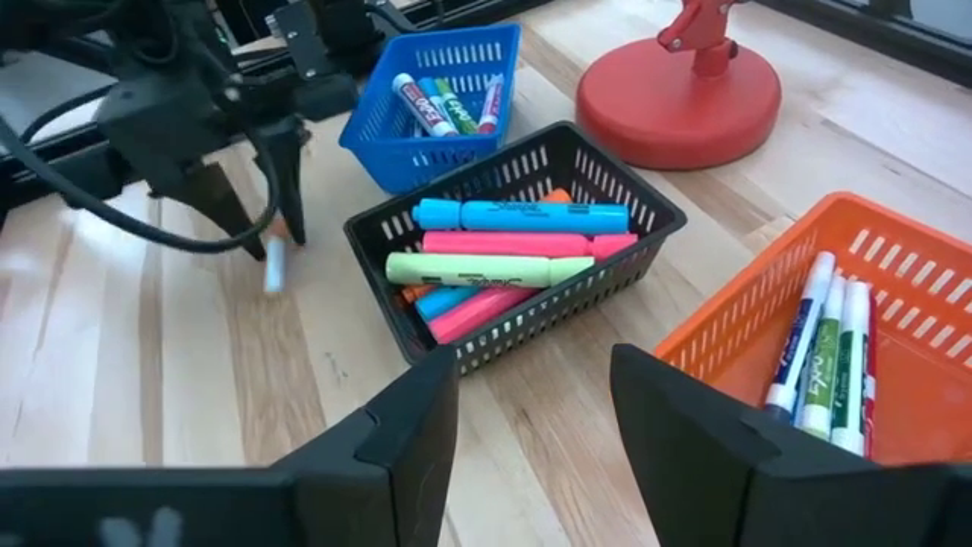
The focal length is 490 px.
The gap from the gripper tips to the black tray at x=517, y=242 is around 17.3 centimeters.
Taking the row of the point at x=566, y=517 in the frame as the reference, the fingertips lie above it.
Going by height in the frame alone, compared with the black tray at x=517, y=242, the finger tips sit lower.
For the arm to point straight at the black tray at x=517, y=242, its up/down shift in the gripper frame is 2.4 centimeters down.
